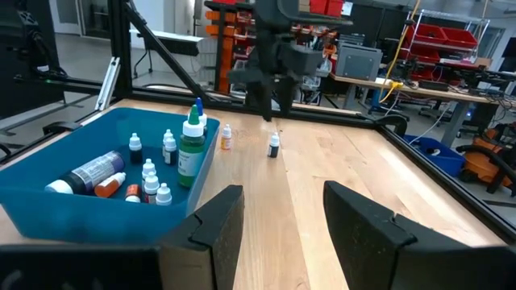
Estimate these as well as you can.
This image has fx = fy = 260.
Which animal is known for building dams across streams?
Beavers are known for building dams across streams.
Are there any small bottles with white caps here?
Yes, there are several.
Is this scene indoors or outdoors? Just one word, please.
Indoors
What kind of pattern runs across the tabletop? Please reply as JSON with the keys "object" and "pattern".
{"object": "tabletop", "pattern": "wood grain"}
Robot, is the dark-bodied bottle @ (x=274, y=145) under 79cm from your finger tips? Write 1 for yes and 0 for no.
1
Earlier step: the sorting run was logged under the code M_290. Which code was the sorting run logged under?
It was M_290.
